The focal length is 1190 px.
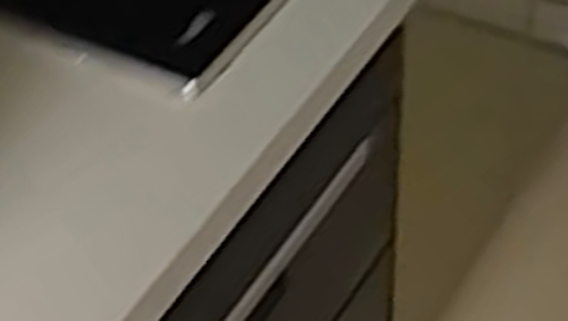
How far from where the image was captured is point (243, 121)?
0.917 meters

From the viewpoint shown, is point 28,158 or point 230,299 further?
point 230,299

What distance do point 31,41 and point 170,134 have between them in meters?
0.157

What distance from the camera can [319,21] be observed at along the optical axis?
0.996m

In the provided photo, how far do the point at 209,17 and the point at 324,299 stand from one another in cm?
39.3

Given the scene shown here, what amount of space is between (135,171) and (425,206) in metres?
1.052

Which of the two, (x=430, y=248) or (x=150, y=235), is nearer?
(x=150, y=235)

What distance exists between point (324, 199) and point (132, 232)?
0.300 m

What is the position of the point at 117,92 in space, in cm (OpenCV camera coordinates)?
(-13.3, -5.5, 94.5)

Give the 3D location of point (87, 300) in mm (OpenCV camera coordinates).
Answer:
(-134, 96, 805)

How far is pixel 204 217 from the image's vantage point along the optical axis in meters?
0.858

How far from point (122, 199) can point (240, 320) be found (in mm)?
211

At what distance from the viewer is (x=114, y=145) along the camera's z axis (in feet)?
2.981

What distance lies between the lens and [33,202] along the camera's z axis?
875mm

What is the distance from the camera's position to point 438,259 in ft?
6.105

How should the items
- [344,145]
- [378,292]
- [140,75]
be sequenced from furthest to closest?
[378,292], [344,145], [140,75]

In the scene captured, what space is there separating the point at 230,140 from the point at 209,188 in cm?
4.7

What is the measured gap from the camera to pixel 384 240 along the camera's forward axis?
4.269 feet

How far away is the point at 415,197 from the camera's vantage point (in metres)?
1.874

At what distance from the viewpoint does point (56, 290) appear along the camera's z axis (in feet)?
2.673

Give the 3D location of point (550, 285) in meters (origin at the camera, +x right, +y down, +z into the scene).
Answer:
(0.421, 0.198, 1.937)

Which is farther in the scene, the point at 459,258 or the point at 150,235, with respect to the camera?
the point at 459,258

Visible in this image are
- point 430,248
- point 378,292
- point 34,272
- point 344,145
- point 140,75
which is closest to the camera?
point 34,272
